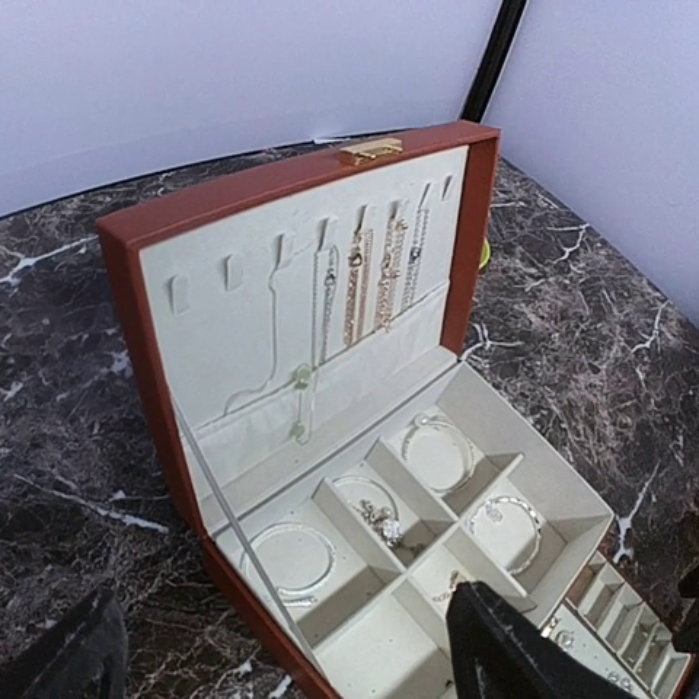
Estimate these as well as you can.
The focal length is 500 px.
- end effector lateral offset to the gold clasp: right by 3.5 centimeters
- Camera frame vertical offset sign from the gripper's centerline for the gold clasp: up
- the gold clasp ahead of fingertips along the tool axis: 15.1 centimeters
